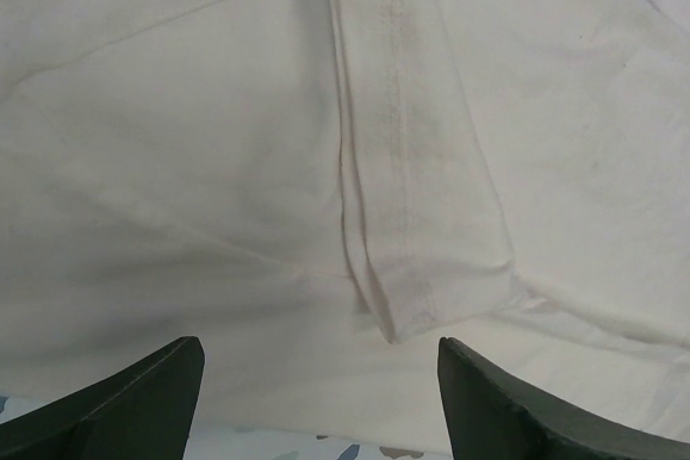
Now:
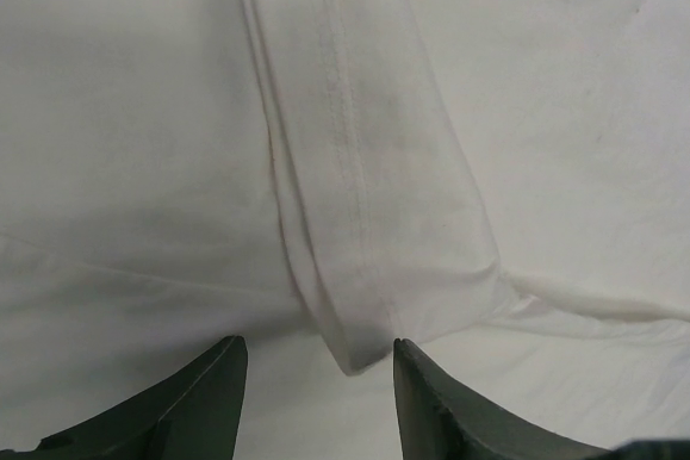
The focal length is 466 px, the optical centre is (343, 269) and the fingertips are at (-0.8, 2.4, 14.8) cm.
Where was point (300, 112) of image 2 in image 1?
[368, 128]
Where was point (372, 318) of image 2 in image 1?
[414, 294]
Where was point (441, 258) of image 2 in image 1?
[467, 252]
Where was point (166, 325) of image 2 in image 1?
[250, 292]
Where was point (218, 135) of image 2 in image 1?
[304, 143]
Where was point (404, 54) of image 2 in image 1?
[448, 88]
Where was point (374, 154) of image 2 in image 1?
[420, 163]
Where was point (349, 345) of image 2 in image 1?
[393, 318]
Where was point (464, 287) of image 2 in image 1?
[485, 278]
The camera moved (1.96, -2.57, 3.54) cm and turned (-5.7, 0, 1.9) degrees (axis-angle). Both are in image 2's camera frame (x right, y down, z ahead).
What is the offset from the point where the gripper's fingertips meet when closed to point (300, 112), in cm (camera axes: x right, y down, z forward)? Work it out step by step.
Match in image 1: (368, 128)
Lens distortion: small
Corrected for the turn = (368, 128) rotated by (5.7, 0, -1.9) degrees = (363, 75)
Shift in x = 363 - 300 = 63 px
Pixels from centre = 363 - 343 = 20 px
Depth = (focal length · move right - pixels from centre · move ahead) / shift = (466 · 1.96 - 20 · 3.54) / 63 = (913.36 - 70.8) / 63 = 842.56 / 63 = 13.4 cm
Right of the camera = (x - centre x) · depth / focal length = (300 - 343) · 13.4 / 466 = -1.2 cm
Down from the camera = (y - centre y) · depth / focal length = (112 - 269) · 13.4 / 466 = -4.5 cm
From the fingertips = (right, down, depth) - fingertips = (-1.2, -4.5, 13.4) - (-0.8, 2.4, 14.8) = (-0.4, -6.9, -1.4) cm
Is that point where the fingertips would close? no
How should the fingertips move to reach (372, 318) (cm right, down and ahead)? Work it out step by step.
Match in image 1: (414, 294)
Lens distortion: small
Corrected for the turn = (414, 294) rotated by (5.7, 0, -1.9) degrees = (414, 245)
Shift in y = 245 - 318 = -73 px
Pixels from centre = 245 - 269 = -24 px
Depth = (focal length · move down - pixels from centre · move ahead) / shift = (466 · (-2.57) - (-24) · 3.54) / (-73) = (-1197.62 - (-84.96)) / (-73) = -1112.66 / (-73) = 15.2 cm
Right of the camera = (x - centre x) · depth / focal length = (372 - 343) · 15.2 / 466 = 0.9 cm
Down from the camera = (y - centre y) · depth / focal length = (318 - 269) · 15.2 / 466 = 1.6 cm
From the fingertips = (right, down, depth) - fingertips = (0.9, 1.6, 15.2) - (-0.8, 2.4, 14.8) = (1.7, -0.8, 0.4) cm
Is that point where the fingertips would close? maybe
